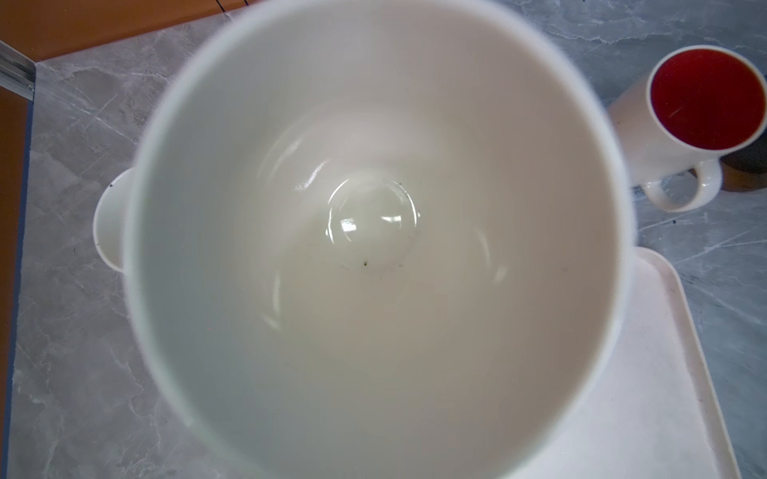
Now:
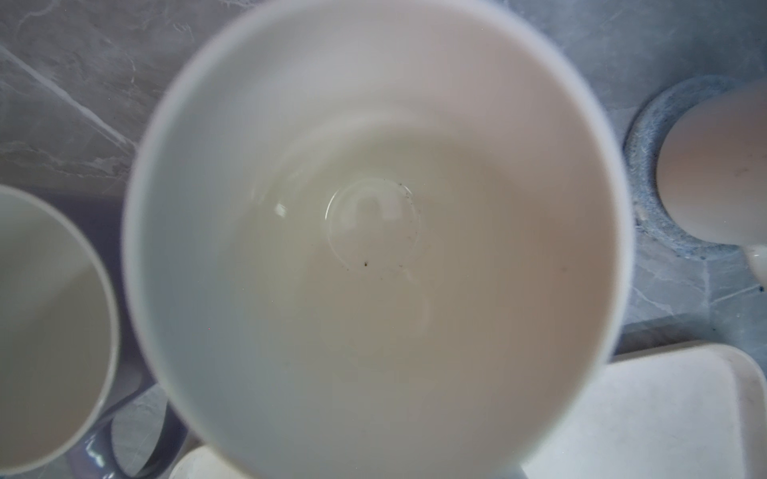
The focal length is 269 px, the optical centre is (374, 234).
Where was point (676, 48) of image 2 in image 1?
[593, 85]
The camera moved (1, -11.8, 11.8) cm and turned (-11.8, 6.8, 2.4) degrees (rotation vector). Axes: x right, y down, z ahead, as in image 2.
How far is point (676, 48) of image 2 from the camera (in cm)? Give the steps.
In image 1: (593, 85)
Lens distortion: small, but non-square pixels can throw off triangulation
Depth ≈ 17.4 cm
